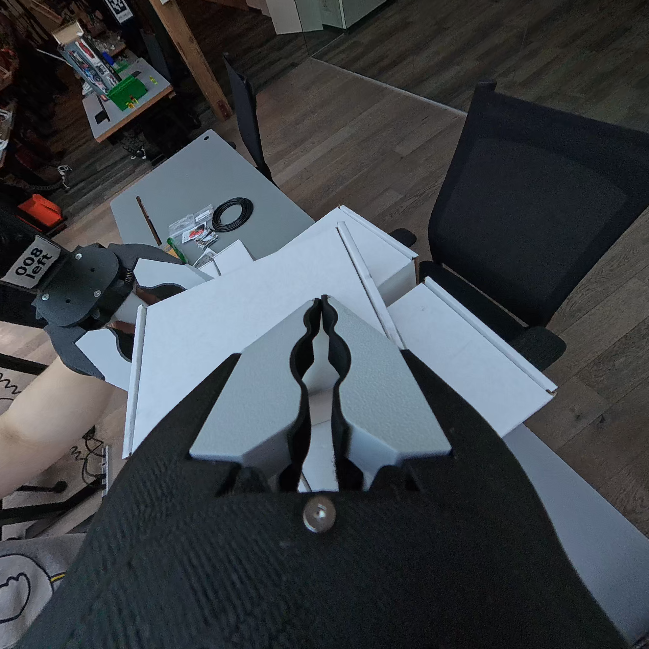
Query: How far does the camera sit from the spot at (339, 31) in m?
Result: 3.56 meters
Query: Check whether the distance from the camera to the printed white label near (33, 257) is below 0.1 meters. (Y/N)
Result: N
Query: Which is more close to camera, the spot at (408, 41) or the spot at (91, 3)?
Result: the spot at (408, 41)
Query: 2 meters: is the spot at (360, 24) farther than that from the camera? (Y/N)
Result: Y
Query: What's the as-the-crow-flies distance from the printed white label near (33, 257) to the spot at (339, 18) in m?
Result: 4.97 meters
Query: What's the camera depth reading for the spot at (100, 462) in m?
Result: 1.76 meters
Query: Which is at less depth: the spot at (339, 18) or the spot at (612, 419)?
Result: the spot at (612, 419)
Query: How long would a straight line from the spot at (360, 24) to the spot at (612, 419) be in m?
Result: 4.84 meters
